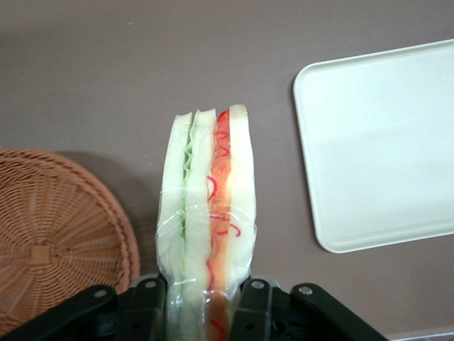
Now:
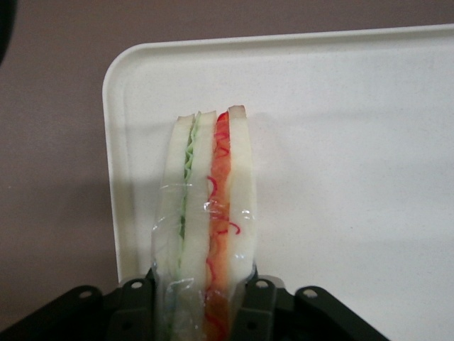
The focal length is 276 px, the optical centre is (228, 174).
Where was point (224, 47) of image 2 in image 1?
[352, 59]
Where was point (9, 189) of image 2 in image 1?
hidden
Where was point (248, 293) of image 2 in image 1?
on the gripper
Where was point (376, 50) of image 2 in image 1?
[429, 52]
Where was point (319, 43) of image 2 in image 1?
[399, 52]
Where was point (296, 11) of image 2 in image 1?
[386, 37]
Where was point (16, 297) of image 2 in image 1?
hidden
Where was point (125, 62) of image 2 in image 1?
[304, 71]
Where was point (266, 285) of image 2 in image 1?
on the gripper
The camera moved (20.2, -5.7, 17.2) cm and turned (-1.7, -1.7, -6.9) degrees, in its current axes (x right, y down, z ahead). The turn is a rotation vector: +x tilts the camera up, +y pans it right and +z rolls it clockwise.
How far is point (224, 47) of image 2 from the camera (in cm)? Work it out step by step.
Match in image 1: (352, 59)
Lens distortion: small
Corrected for the turn = (352, 59) rotated by (1.7, 1.7, 6.9) degrees = (377, 64)
Shift in x = 377 - 224 = 153 px
Pixels from centre = 377 - 228 = 149 px
Depth = (focal length × move right - pixels from centre × move ahead) / shift = (276 × 20.2 - 149 × 17.2) / 153 = (5575.2 - 2562.8) / 153 = 3012.4 / 153 = 19.7 cm
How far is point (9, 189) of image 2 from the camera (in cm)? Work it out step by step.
Match in image 1: hidden, so can't triangulate
Depth by eye ≈ 21.4 cm
